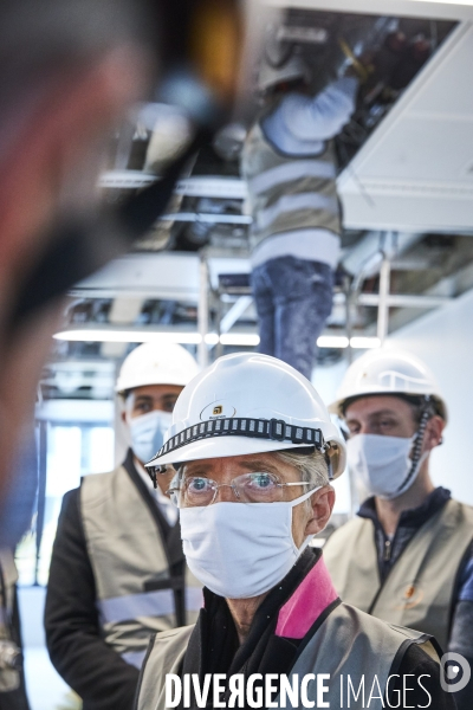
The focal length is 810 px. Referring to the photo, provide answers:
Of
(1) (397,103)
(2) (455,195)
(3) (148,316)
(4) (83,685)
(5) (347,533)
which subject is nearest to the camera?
(4) (83,685)

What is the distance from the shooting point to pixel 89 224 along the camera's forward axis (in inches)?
13.9

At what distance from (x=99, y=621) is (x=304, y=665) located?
43.3 inches

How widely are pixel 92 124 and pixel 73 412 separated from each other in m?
9.06

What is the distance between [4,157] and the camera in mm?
303

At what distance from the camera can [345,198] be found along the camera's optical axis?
469 cm

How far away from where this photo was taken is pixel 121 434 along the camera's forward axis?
2854 mm

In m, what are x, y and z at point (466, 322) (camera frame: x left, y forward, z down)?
(-1.63, 5.70, -0.23)

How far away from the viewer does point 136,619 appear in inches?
86.5

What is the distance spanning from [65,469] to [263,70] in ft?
6.26

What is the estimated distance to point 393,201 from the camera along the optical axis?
462 centimetres

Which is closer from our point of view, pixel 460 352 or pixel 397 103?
pixel 397 103

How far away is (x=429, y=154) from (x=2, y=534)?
397 cm

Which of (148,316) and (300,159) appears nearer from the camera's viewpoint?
(300,159)

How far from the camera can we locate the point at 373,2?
2537 millimetres

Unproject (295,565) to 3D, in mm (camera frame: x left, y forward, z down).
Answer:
(-102, 1412, 368)

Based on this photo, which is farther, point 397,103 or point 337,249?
point 397,103

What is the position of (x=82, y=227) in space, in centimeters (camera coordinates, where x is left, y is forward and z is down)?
(7, 35, -5)

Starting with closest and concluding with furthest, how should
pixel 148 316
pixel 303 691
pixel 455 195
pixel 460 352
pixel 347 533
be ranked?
pixel 303 691
pixel 347 533
pixel 455 195
pixel 460 352
pixel 148 316

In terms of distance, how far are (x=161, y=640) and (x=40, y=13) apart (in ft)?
4.32

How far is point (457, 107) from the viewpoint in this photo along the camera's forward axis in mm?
3590

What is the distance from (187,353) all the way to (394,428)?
0.78 metres

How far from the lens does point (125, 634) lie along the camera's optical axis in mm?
2180
